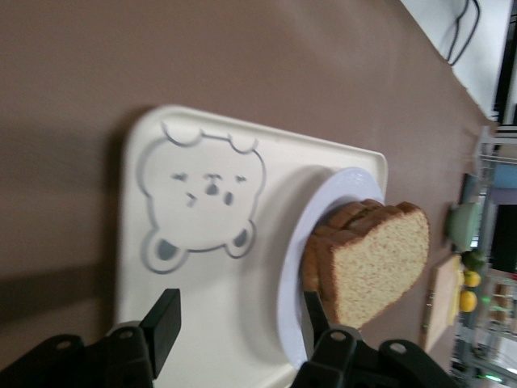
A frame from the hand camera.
**how far ahead of the gripper tips is the bread at [380, 263] along its axis**
5.7 inches

**how much to nudge the hand left or right for the bread at [380, 263]**
right by 5.0 inches

